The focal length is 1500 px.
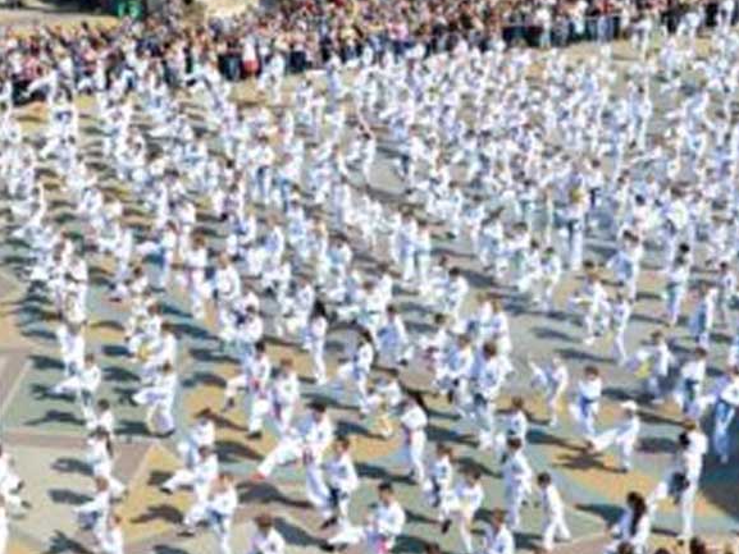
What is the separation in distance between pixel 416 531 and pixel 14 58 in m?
24.5

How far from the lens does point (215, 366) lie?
25.0 m

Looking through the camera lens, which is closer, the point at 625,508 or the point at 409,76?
the point at 625,508

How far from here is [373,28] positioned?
140 ft

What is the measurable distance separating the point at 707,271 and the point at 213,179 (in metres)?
10.7

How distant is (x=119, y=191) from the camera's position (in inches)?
1315

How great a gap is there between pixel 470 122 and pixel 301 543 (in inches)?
704

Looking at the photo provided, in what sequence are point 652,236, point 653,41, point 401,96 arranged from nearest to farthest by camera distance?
point 652,236
point 401,96
point 653,41

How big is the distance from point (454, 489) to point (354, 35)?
981 inches

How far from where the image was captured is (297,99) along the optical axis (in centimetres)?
3583

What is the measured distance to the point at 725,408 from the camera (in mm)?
20435

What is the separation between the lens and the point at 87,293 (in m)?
28.1

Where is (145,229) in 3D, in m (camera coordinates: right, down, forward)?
(-4.57, -0.98, 31.07)

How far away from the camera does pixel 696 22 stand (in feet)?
141

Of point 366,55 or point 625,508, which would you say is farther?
point 366,55

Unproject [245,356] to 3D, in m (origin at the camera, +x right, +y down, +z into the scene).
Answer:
(-1.88, 1.20, 23.02)

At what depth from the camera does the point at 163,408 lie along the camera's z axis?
22.5 metres

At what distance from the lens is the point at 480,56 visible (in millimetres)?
40910

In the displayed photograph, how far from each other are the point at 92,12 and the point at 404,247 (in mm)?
29046

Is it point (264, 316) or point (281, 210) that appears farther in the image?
point (281, 210)

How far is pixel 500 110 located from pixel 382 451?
46.0 ft

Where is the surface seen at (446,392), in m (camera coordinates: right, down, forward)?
(1.18, 1.77, 23.11)

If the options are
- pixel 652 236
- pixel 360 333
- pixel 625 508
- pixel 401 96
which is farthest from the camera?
pixel 401 96
